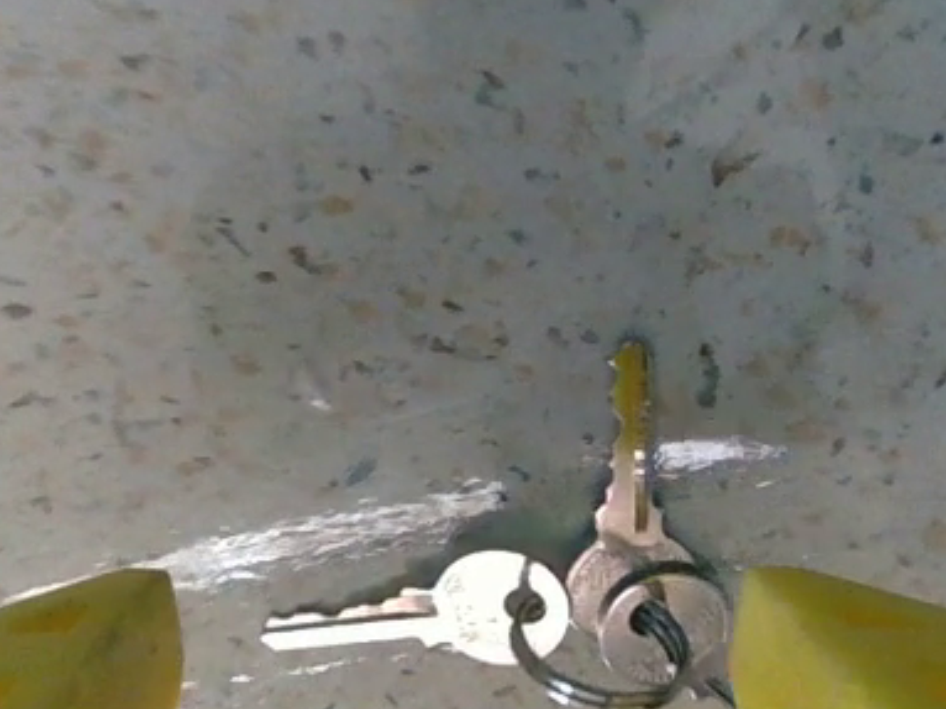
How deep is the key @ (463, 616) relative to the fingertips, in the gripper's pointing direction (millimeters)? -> 21 millimeters or so.
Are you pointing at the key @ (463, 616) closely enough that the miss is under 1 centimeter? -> nope
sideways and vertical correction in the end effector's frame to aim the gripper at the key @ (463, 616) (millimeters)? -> Move the gripper 1 millimeter to the right and 22 millimeters down.
